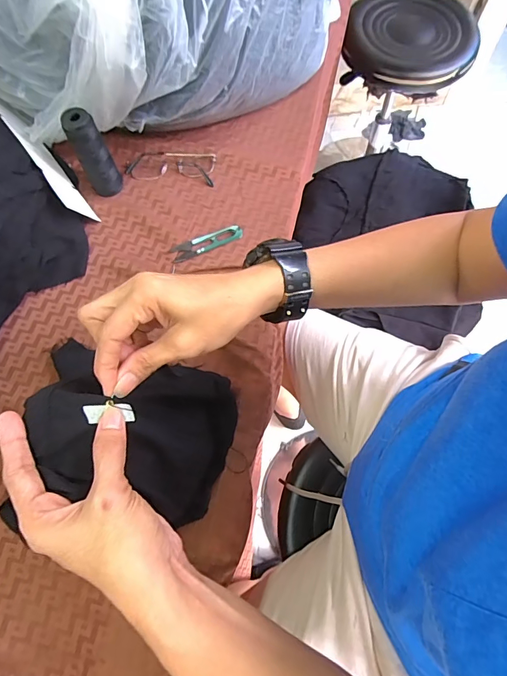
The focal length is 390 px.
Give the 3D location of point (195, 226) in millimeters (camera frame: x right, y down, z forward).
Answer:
(-80, -154, 541)

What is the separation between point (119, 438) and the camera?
0.271 m

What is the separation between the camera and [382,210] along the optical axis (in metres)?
0.696

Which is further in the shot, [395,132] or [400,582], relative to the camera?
[395,132]

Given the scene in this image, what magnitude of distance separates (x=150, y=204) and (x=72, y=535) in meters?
0.438

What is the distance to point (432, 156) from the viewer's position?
142.2cm

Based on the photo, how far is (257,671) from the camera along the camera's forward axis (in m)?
0.237

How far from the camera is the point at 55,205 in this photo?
0.494m

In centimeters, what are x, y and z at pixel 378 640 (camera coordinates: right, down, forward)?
(13.2, 32.0, 41.6)

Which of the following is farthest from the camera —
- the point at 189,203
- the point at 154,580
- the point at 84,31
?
the point at 189,203

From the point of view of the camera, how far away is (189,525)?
1.328 feet

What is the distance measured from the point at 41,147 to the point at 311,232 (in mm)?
437

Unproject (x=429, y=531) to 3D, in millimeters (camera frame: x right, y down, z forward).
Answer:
(140, 153, 310)

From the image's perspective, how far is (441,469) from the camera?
290 millimetres

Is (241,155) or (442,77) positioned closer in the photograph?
(241,155)

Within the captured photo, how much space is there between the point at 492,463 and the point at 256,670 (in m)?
0.198

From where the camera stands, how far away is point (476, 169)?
145.3 centimetres

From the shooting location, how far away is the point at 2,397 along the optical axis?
462mm

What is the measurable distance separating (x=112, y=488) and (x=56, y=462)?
0.205ft

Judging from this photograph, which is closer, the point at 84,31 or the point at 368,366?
the point at 84,31

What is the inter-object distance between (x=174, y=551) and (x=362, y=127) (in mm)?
1532

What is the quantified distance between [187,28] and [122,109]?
0.120 m

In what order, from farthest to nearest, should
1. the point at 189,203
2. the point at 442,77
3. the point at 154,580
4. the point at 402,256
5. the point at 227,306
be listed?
1. the point at 442,77
2. the point at 189,203
3. the point at 402,256
4. the point at 227,306
5. the point at 154,580
